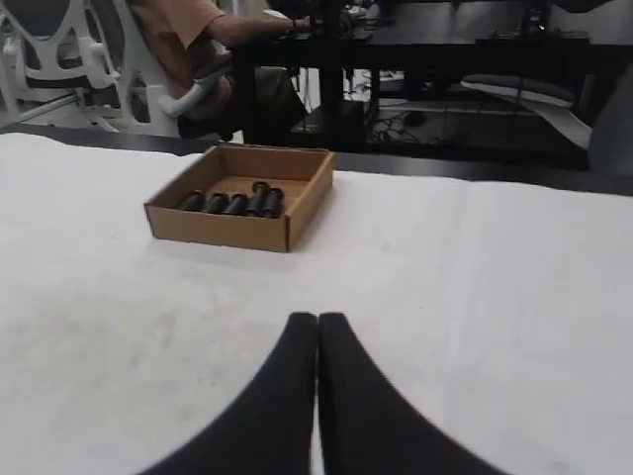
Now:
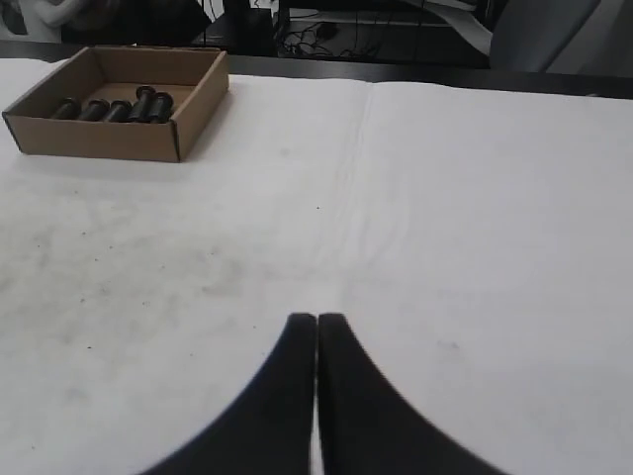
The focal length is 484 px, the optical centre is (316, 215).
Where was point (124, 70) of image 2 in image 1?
[241, 165]
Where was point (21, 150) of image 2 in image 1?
[154, 235]
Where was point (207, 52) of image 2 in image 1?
[317, 153]
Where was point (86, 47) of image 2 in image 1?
[213, 147]
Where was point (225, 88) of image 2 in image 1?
[329, 183]
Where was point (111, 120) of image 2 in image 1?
[231, 212]
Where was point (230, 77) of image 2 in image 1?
[335, 173]
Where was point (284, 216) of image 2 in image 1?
[385, 313]
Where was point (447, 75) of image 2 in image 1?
[548, 177]
